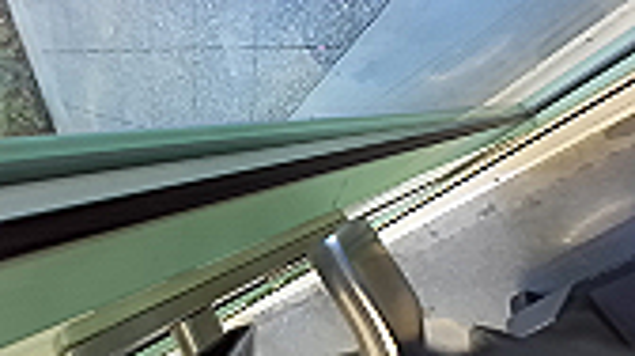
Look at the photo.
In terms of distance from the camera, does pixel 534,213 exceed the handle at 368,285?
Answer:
yes
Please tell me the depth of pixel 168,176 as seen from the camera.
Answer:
5.9 inches
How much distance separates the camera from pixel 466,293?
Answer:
44.8 inches
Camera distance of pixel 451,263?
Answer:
45.5 inches
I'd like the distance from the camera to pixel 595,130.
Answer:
33.2 inches
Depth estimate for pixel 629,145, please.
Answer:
31.9 inches
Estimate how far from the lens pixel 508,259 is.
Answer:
40.6 inches
